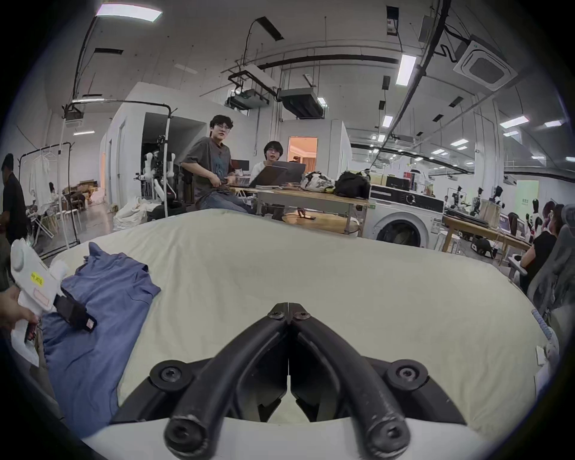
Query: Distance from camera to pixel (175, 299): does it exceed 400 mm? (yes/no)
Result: No
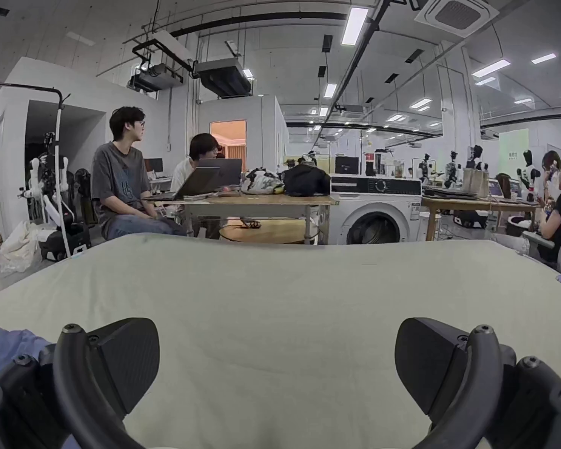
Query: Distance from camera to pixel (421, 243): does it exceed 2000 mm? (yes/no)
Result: No
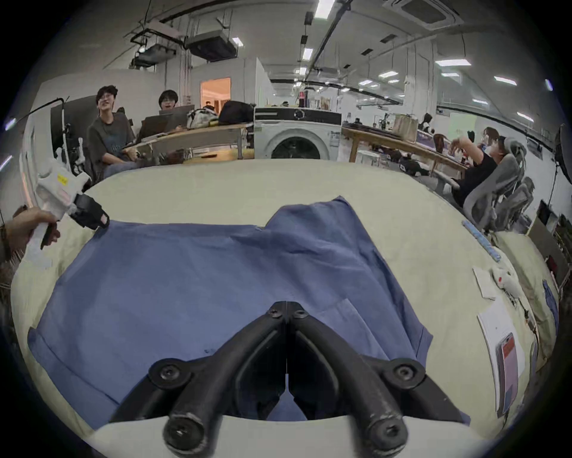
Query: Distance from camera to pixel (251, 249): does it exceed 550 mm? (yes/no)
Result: No
